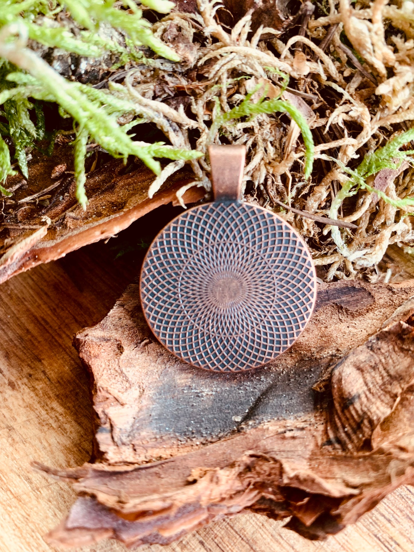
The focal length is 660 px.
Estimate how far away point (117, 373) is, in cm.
10.6
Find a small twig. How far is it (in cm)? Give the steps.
Pixel: (311, 214)
Edges: (268, 194), (353, 229)
Span in the image = √((353 - 268)² + (229 - 194)²) = 92 px
Actual span ≈ 1.6 cm
Depth = focal length · actual span / span in the image = 660 · 1.6 / 92 = 11.5 cm
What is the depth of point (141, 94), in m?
0.10
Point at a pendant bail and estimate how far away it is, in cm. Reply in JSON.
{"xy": [227, 172], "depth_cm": 10.2}
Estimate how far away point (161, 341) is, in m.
0.11
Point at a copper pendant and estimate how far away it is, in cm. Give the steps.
Pixel: (228, 278)
Edges: (226, 371), (229, 145)
Span in the image = √((229 - 226)² + (371 - 145)²) = 226 px
Actual span ≈ 3.7 cm
Depth = focal length · actual span / span in the image = 660 · 3.7 / 226 = 10.8 cm
